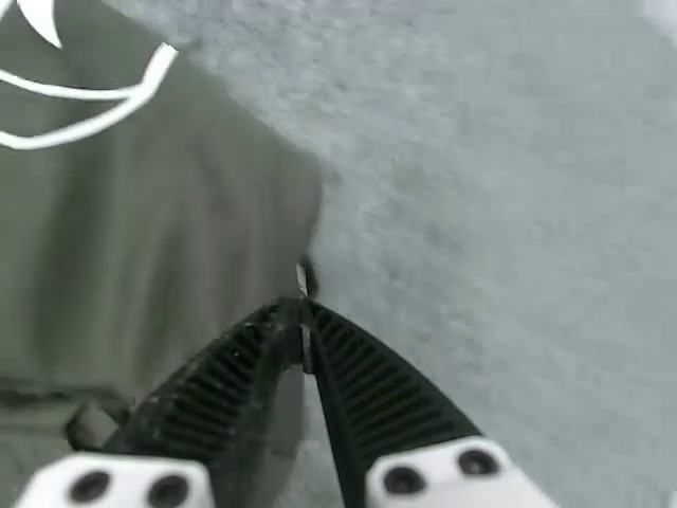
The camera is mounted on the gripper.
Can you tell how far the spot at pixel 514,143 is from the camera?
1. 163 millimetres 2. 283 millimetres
2.
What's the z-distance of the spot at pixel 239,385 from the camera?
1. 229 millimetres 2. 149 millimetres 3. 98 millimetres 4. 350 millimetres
3.
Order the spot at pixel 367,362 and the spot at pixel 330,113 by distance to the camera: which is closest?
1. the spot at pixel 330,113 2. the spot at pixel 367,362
2.
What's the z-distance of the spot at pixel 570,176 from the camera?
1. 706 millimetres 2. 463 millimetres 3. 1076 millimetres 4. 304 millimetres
4.
